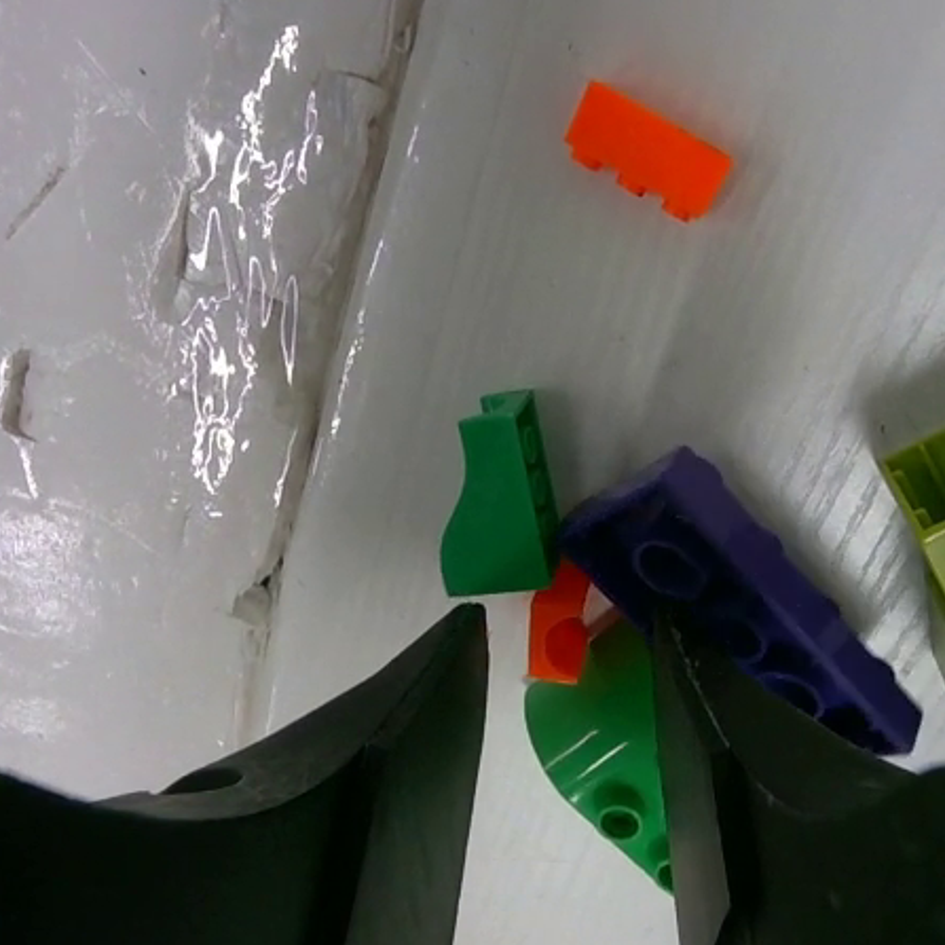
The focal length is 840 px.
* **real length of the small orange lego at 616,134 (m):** 0.024
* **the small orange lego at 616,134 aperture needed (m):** 0.011
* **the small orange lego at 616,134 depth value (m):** 0.123
